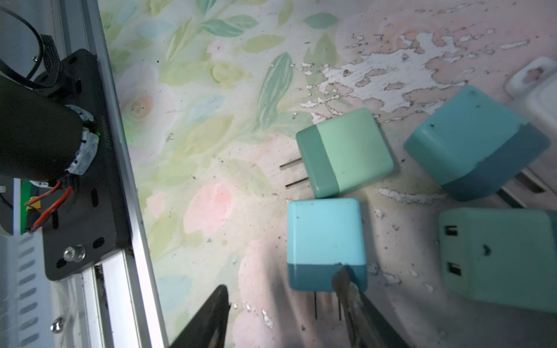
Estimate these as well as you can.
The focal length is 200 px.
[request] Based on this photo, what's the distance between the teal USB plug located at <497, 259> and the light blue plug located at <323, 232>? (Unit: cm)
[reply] 7.7 centimeters
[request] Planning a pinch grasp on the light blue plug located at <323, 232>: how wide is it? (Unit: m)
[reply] 0.041 meters
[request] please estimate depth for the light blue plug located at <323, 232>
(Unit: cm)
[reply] 10.6 centimeters
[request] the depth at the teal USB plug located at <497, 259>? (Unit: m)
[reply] 0.088 meters
